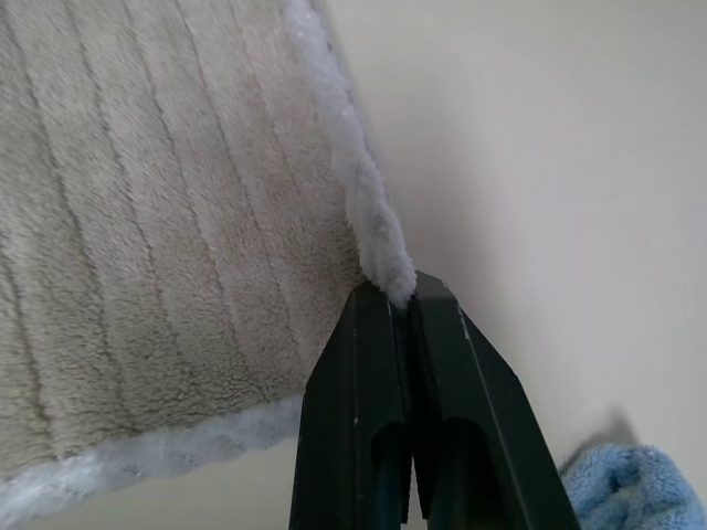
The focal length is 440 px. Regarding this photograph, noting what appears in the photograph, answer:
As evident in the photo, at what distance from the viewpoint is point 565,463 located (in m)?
0.149

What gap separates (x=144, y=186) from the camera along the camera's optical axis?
3.64 inches

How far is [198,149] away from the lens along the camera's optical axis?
98 millimetres

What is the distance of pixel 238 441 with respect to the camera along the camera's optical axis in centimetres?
8.5

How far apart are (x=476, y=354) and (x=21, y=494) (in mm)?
79

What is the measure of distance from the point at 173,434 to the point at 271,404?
0.061ft

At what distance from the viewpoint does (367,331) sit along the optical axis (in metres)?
0.069

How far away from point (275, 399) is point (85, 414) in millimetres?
34

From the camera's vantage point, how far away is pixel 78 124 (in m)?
0.093

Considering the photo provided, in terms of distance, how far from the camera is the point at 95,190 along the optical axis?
0.295 ft

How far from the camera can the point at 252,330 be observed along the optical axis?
91 millimetres

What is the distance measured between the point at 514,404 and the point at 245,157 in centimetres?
7.5

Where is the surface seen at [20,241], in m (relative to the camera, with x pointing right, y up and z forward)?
(-0.063, 0.004, 0.083)

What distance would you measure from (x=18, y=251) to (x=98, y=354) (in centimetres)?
2.5

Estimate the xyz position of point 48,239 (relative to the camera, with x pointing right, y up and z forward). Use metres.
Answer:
(-0.059, 0.005, 0.085)

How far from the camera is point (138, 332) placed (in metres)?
0.085

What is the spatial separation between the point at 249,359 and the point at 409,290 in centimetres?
3.6

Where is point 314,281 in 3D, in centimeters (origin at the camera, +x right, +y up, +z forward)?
(-0.8, -0.4, 9.7)
